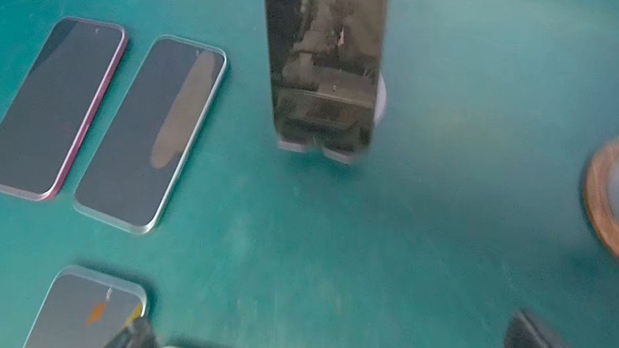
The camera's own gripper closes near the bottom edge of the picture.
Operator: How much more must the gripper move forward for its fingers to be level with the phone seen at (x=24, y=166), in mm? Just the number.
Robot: 194
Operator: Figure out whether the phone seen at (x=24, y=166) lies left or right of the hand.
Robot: left
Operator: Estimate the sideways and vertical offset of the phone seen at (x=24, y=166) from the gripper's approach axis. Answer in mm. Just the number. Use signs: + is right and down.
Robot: -234, 81
